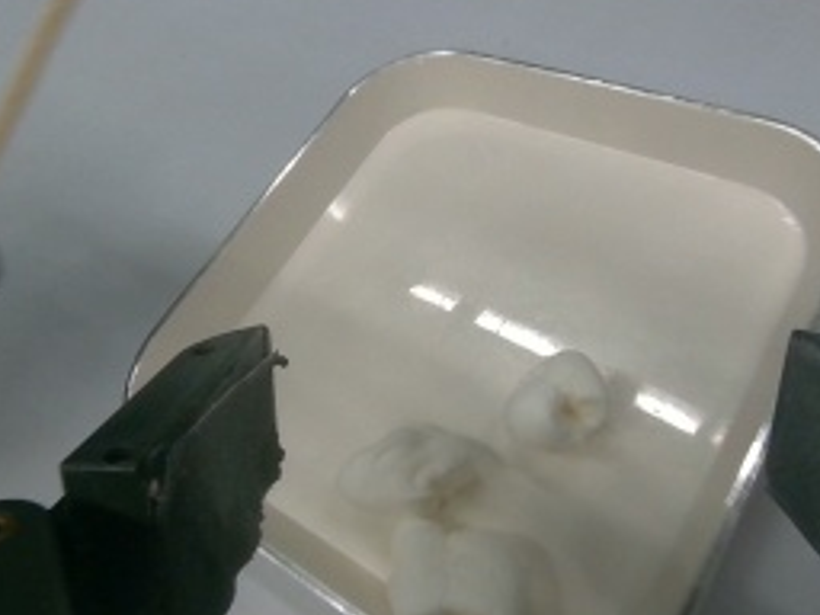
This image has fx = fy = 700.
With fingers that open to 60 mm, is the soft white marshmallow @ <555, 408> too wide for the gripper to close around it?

No.

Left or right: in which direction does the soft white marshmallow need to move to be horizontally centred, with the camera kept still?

Left.

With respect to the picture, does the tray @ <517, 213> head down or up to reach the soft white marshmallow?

Down.

